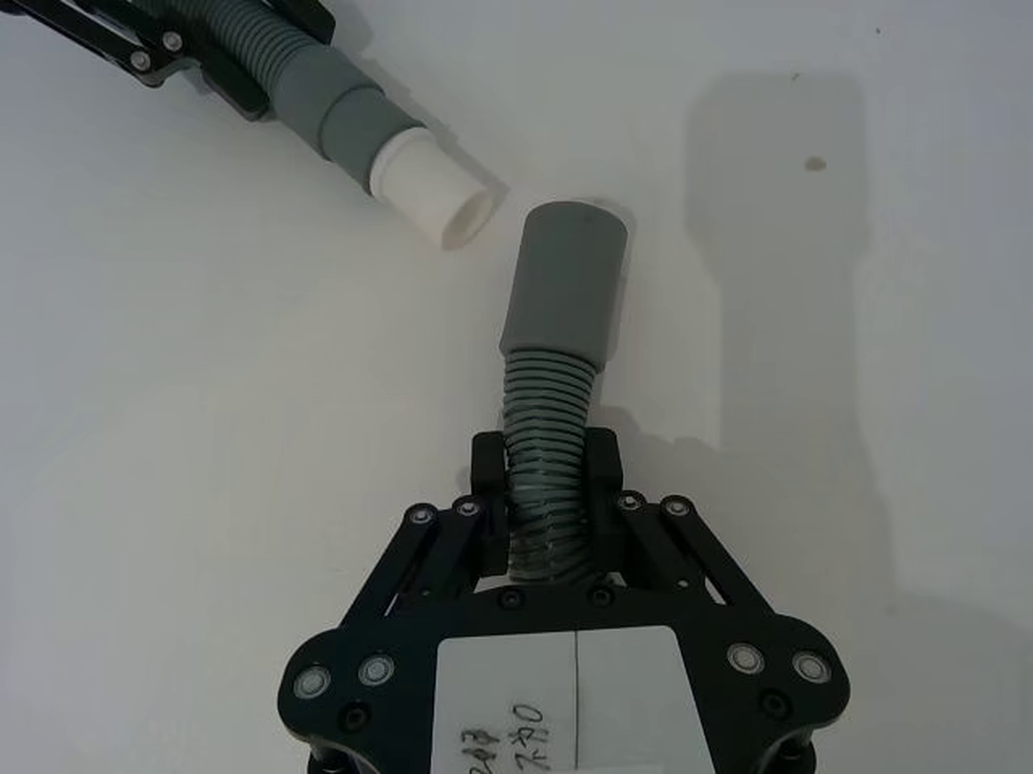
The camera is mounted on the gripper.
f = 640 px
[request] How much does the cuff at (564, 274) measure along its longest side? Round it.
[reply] 4 centimetres.
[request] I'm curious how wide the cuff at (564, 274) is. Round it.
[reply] 3 centimetres.
